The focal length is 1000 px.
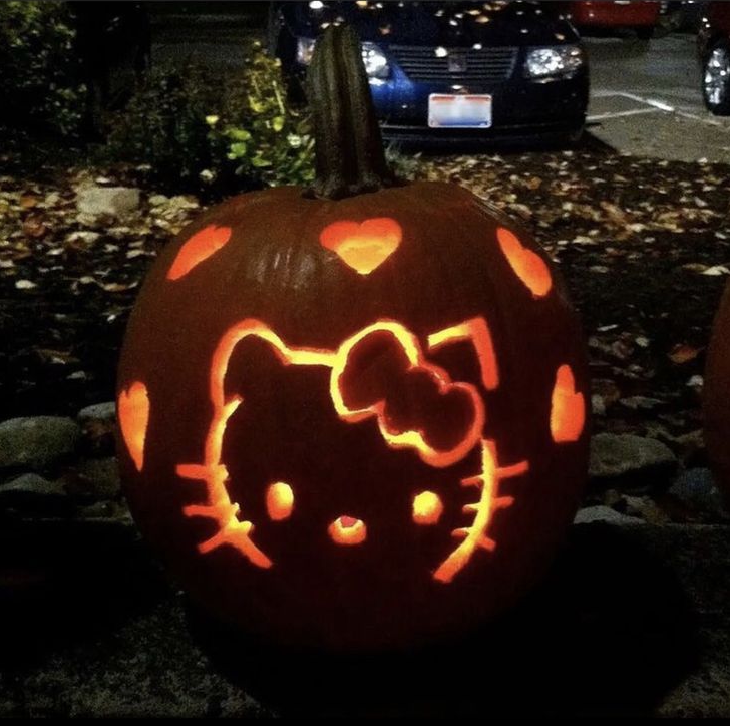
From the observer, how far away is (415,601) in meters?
1.75

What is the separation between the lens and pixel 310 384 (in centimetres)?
165

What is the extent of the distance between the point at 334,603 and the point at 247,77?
5.37 m

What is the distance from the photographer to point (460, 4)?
888 centimetres

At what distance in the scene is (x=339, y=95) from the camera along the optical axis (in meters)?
1.80

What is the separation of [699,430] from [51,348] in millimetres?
2435

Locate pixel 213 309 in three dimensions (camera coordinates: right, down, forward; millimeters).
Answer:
(-261, -92, 1718)

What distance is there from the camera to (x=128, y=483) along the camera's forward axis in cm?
188

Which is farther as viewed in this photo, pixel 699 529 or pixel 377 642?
pixel 699 529

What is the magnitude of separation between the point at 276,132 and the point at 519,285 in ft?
15.0

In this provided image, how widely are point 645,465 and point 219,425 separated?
1.60 meters

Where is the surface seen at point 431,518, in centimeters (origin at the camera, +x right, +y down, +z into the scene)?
(11, 27, 170)

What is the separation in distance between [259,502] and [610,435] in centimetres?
164

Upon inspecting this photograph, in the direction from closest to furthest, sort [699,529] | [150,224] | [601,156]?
[699,529], [150,224], [601,156]

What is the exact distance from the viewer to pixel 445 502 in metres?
1.70

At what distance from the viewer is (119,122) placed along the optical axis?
6.91 metres

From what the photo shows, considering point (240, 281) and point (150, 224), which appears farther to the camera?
point (150, 224)

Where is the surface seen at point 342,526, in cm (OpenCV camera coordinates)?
(-4, 28, 171)

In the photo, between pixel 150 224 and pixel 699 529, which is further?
pixel 150 224

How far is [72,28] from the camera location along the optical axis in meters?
7.19

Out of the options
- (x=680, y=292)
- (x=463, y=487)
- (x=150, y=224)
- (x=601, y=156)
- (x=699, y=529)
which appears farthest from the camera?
(x=601, y=156)

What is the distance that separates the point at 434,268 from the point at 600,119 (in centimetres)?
906

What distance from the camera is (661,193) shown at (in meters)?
6.84
